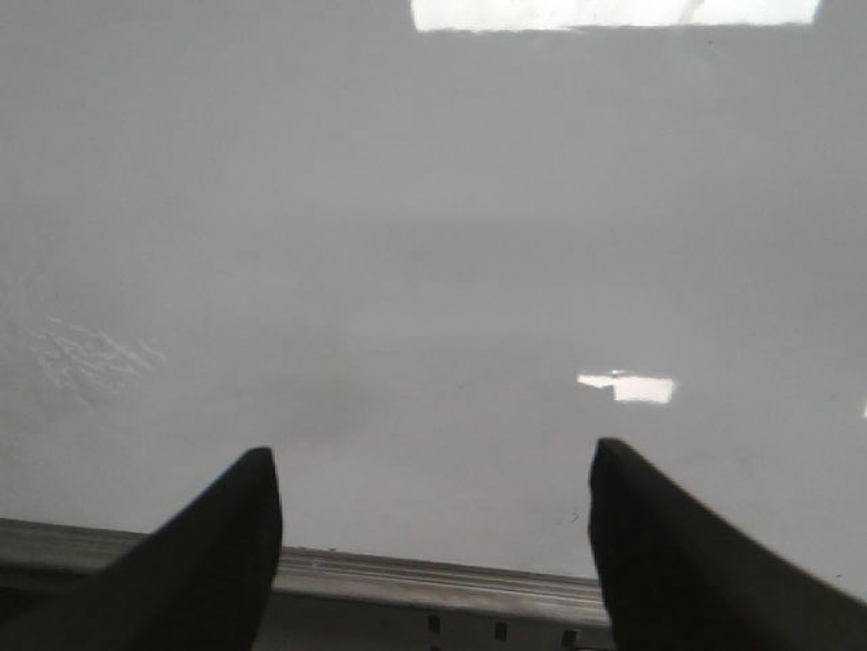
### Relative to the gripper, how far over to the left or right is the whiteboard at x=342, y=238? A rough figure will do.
Left by 0.04m.

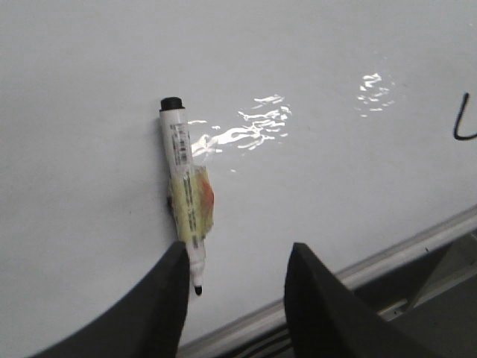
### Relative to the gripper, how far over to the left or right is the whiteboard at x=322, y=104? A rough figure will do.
Right by 0.06m.

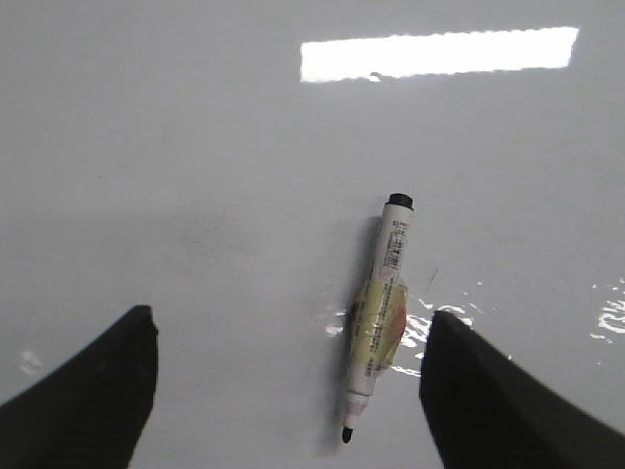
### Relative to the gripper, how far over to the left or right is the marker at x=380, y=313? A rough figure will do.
Right by 0.05m.

